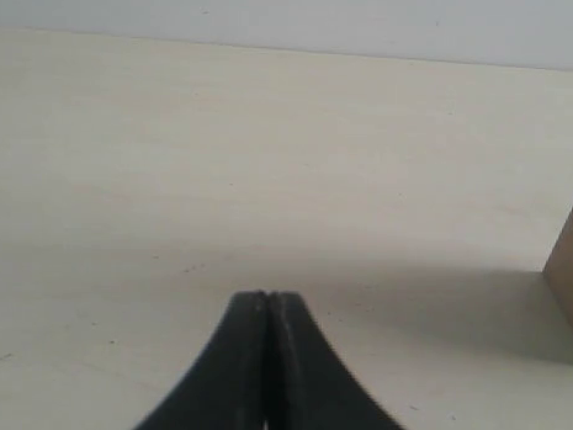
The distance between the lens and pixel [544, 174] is 51.7 centimetres.
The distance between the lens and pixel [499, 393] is 33.7 centimetres.
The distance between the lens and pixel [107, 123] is 50.2 centimetres.
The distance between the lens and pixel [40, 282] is 35.8 centimetres.
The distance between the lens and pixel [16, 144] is 46.3 centimetres.
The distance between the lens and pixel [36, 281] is 35.8 centimetres.
